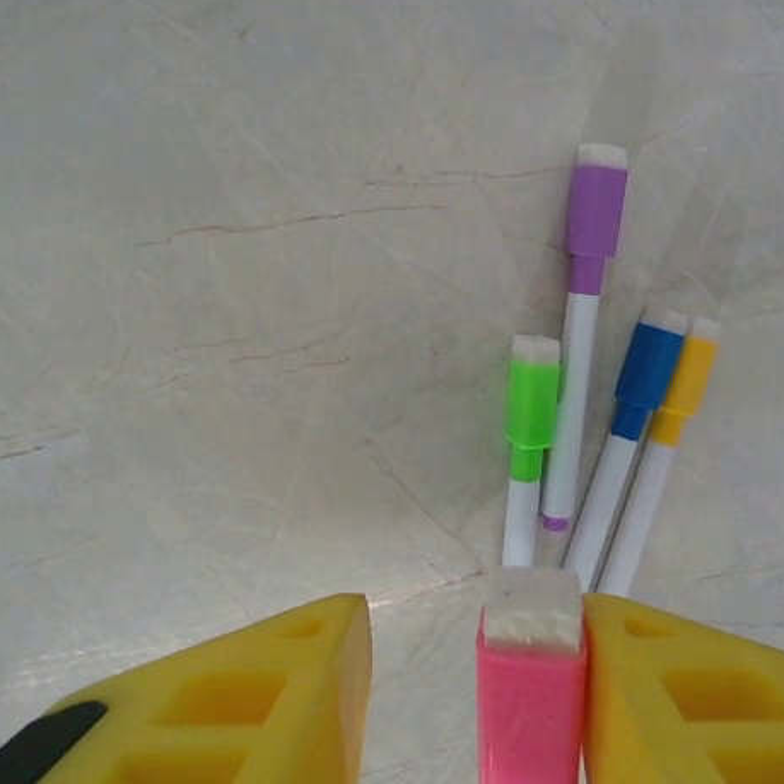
[request] If you tore the picture into two strips with a vertical tear separating the orange-capped pen at (663, 460) from the green-capped pen at (526, 451), which strip would the green-capped pen at (526, 451) be on, the left or right strip?
[reply] left
[request] In a horizontally mirrored copy of this shot, the pen cap at (530, 682) sits on which side of the orange-capped pen at (663, 460), right or left?
[reply] right
[request] Would a student be correct in claiming the camera is closer to the orange-capped pen at (663, 460) than to the pen cap at (530, 682)?
[reply] no
[request] After exchanging the positions of the purple-capped pen at (578, 332) and the pen cap at (530, 682), would the camera see the pen cap at (530, 682) as the more distant of the two?
[reply] yes
